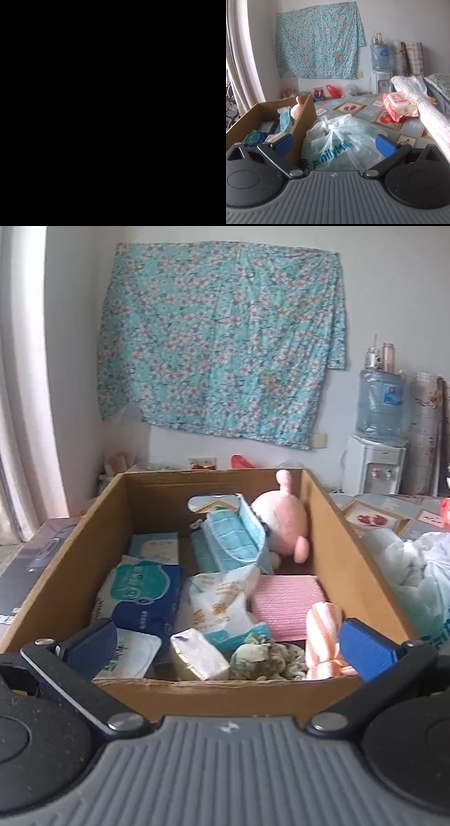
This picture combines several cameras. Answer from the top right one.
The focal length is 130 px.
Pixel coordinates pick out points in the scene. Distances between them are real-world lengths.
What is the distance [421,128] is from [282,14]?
2.237m

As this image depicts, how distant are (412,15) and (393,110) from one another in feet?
6.611

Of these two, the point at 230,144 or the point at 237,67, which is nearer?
the point at 230,144

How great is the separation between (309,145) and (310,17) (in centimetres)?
193.4

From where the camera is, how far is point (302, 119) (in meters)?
0.376

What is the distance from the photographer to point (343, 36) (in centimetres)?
163.9

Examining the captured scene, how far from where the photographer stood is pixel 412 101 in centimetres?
47.3

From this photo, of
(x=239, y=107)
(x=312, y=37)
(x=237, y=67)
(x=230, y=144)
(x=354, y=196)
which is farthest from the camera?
(x=312, y=37)

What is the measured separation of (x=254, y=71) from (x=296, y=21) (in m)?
0.991

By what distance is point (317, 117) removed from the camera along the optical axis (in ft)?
1.972

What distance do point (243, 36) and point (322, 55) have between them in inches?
46.98

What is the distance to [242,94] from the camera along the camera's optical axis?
1352 mm

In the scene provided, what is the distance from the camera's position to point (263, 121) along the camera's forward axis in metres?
0.563

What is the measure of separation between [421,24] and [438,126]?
208.8 cm

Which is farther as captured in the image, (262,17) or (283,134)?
(262,17)

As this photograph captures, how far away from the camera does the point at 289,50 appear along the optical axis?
1717 mm

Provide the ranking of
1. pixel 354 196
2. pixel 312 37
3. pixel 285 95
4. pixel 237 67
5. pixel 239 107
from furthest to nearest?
pixel 285 95 > pixel 312 37 > pixel 239 107 > pixel 237 67 > pixel 354 196

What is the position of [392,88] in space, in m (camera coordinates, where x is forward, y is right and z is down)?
(1.731, 0.783, -0.336)

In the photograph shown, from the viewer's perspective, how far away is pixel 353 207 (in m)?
0.040

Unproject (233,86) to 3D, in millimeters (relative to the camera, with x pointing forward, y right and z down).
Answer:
(1274, -1388, -321)

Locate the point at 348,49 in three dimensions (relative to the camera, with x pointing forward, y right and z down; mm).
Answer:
(1726, 157, -909)

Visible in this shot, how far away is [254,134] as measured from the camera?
42.7 cm

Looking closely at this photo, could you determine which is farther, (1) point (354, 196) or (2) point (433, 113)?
(2) point (433, 113)
